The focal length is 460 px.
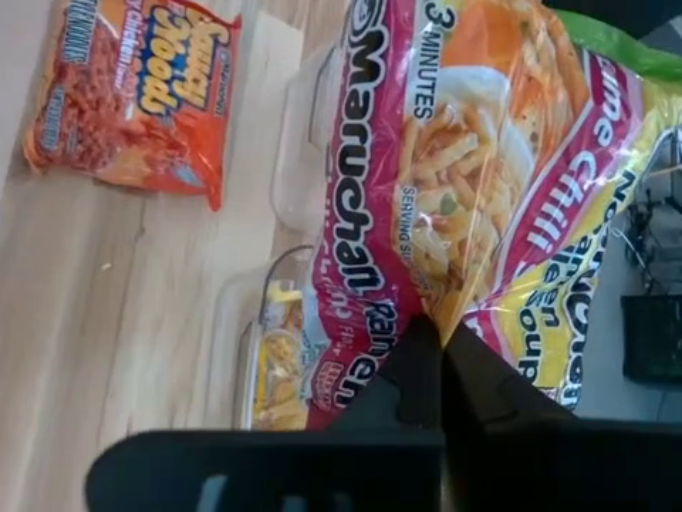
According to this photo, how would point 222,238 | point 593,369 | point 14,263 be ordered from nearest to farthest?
point 14,263 → point 222,238 → point 593,369

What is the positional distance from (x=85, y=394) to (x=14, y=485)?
2.27 inches

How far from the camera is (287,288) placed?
0.388 metres

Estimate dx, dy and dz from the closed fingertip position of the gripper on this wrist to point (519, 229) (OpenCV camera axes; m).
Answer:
(0.019, -0.025, -0.007)

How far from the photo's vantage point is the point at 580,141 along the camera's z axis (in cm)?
10.3

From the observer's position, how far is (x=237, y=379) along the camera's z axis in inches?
14.14

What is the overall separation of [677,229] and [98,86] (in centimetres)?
310.8

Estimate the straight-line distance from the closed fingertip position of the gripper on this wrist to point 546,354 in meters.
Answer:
0.035

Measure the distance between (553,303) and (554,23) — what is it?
6.8 centimetres

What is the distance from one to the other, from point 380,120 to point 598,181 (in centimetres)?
5.8

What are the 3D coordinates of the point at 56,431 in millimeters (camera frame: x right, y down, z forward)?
(-173, 107, 295)

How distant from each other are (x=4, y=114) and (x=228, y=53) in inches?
5.60

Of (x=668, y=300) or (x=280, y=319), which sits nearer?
(x=280, y=319)

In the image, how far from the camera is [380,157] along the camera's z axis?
0.094 metres

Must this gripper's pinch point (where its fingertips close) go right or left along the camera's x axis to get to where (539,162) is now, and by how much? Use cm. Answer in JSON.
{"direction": "right", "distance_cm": 2.3}

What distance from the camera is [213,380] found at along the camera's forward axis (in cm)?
34.9

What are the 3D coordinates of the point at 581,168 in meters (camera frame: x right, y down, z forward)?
(0.058, -0.021, 0.105)

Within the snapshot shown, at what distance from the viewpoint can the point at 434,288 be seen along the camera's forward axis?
0.094m

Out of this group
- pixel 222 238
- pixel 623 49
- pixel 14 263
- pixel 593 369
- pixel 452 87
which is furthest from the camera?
pixel 593 369

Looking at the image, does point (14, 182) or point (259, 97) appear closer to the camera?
point (14, 182)

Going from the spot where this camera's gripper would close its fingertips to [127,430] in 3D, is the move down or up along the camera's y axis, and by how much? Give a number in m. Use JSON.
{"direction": "down", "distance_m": 0.096}

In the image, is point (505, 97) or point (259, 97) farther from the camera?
point (259, 97)

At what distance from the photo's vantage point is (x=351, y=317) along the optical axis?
10.5cm

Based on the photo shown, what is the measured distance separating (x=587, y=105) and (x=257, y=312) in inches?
12.11

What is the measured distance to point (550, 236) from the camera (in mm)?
105

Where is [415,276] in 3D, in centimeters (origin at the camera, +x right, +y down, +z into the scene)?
(1.6, 0.4, 9.5)

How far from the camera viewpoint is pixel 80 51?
0.289m
